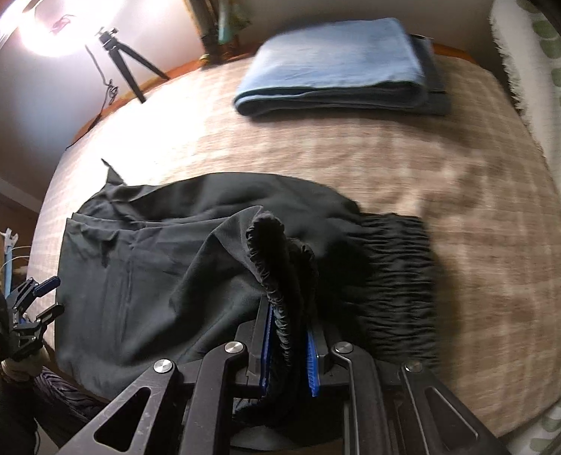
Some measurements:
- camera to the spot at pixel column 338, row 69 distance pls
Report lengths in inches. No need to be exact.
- 8 inches
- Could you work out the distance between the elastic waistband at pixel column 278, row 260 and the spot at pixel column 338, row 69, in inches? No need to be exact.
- 9 inches
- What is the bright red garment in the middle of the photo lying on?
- The garment in the middle is dark grey or black, not bright red, and it is lying on a beige quilted surface.
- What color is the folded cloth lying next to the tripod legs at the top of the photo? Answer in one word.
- Blue
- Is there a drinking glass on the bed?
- No, there is no drinking glass on the bed.
